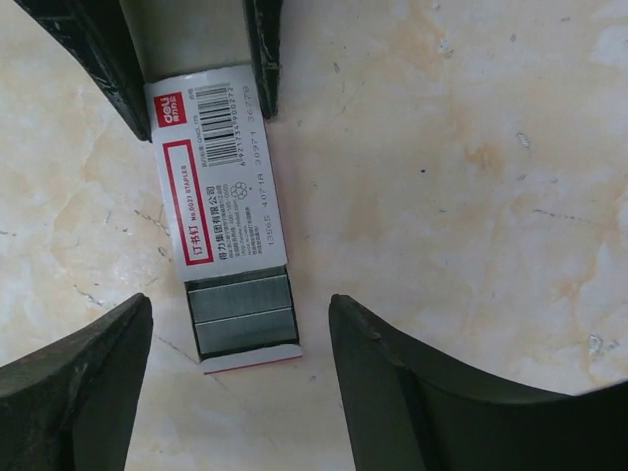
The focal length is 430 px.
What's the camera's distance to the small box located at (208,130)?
Roughly 0.152 m
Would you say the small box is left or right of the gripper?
Left
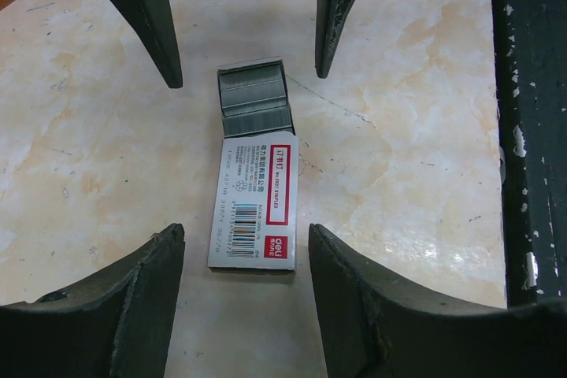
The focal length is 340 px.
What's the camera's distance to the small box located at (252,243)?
Roughly 0.149 m
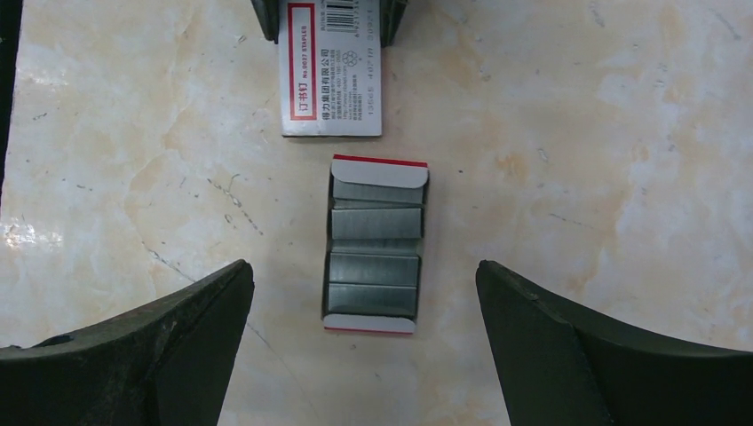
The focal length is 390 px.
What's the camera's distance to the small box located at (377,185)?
Roughly 0.153 m
